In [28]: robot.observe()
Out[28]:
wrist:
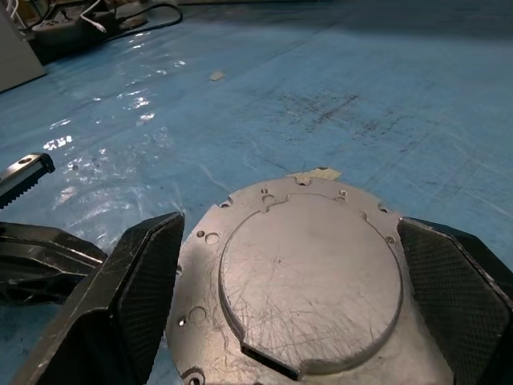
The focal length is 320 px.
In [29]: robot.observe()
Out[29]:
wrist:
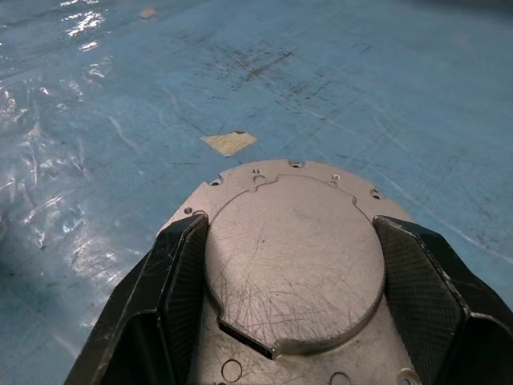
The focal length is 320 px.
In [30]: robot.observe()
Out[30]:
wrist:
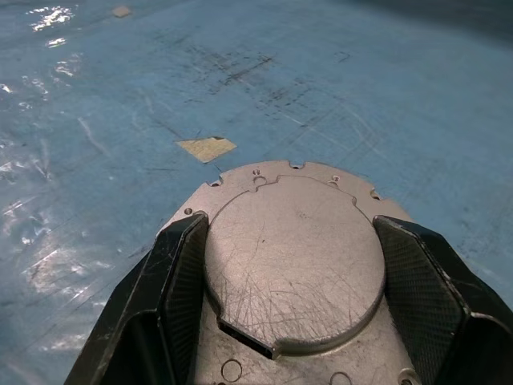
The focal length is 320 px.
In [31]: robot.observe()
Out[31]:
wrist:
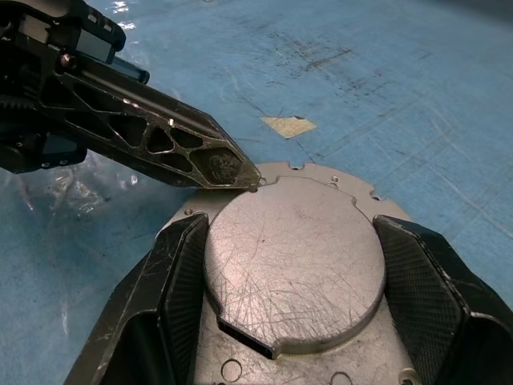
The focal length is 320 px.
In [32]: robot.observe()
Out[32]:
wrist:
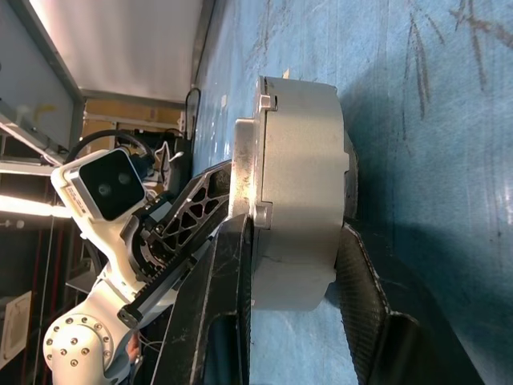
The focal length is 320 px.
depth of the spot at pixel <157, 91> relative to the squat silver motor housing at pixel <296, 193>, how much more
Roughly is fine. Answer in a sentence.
Depth-wise, the spot at pixel <157, 91> exceeds the squat silver motor housing at pixel <296, 193> by 106 centimetres.
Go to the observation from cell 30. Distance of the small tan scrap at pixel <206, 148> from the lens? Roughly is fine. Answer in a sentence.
The distance between the lens and the small tan scrap at pixel <206, 148> is 19 centimetres.
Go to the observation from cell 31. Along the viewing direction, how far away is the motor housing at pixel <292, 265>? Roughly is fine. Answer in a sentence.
The motor housing at pixel <292, 265> lies at roughly 9 centimetres from the camera.
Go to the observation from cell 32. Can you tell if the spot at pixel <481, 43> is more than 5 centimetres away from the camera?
Yes
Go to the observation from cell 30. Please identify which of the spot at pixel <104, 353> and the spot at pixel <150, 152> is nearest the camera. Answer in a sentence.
Looking at the spot at pixel <104, 353> and the spot at pixel <150, 152>, what sits nearer the lens is the spot at pixel <104, 353>.
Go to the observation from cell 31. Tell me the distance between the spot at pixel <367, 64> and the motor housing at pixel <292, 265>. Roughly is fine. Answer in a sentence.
A string stretched from the spot at pixel <367, 64> to the motor housing at pixel <292, 265> would measure 22 centimetres.
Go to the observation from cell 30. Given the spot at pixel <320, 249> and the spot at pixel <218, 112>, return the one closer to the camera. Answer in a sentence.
In the depth comparison of the spot at pixel <320, 249> and the spot at pixel <218, 112>, the closer one is the spot at pixel <320, 249>.
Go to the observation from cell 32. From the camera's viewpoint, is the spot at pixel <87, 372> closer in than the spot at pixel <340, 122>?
No
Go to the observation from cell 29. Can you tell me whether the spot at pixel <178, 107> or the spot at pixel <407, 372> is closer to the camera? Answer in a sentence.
Of the two, the spot at pixel <178, 107> and the spot at pixel <407, 372>, the one nearest the camera is the spot at pixel <407, 372>.
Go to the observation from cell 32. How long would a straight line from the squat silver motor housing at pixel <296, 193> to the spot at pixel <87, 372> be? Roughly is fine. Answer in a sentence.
As the crow flies, the squat silver motor housing at pixel <296, 193> to the spot at pixel <87, 372> is 25 centimetres.
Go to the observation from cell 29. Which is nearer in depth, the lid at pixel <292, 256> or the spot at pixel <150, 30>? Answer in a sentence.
Comparing the lid at pixel <292, 256> with the spot at pixel <150, 30>, the nearer to the camera is the lid at pixel <292, 256>.
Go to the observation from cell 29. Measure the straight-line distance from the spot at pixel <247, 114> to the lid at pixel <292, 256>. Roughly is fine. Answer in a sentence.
The real-world distance between the spot at pixel <247, 114> and the lid at pixel <292, 256> is approximately 15 centimetres.
